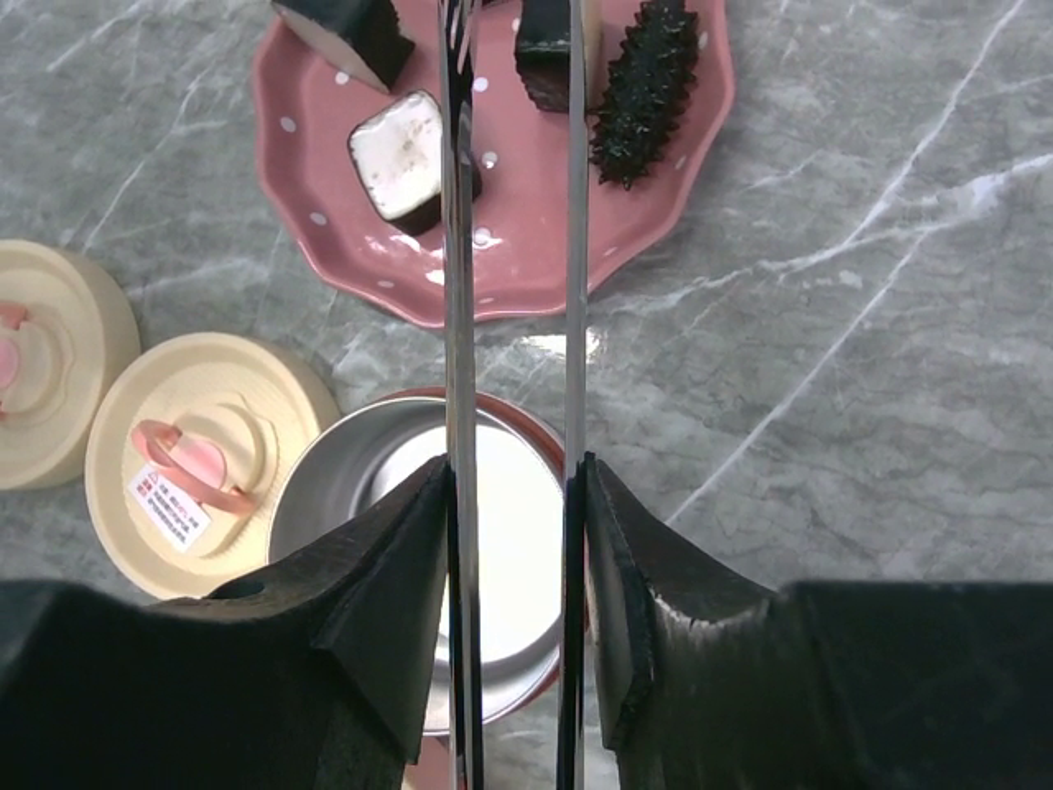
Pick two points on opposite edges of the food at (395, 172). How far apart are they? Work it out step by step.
Real size ~ 4.7 cm
Edges: (395, 102), (395, 226)
Size in pixels = 226 - 102 = 124 px
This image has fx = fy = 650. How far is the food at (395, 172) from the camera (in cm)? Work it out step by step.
Distance = focal length * real size / size in pixels = 650 * 4.7 / 124 = 24.6 cm
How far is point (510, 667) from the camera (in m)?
0.242
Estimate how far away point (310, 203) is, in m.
0.273
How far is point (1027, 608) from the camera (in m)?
0.033
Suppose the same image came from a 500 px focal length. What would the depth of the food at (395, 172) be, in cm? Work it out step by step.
Distance = focal length * real size / size in pixels = 500 * 4.7 / 124 = 19.0 cm
